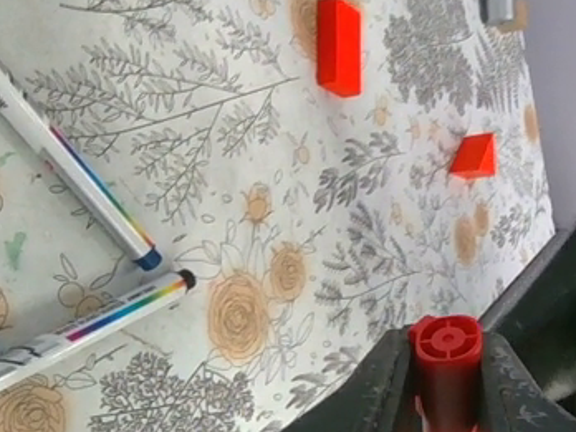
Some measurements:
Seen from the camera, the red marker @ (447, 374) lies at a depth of 12.1 cm.
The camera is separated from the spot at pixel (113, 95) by 29.6 cm.
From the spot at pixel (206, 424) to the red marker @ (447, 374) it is 21.1 cm.
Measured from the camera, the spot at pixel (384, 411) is 9.6 cm away.
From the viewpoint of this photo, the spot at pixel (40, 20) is 27.5 cm away.
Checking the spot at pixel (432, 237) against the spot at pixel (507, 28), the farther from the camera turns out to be the spot at pixel (507, 28).
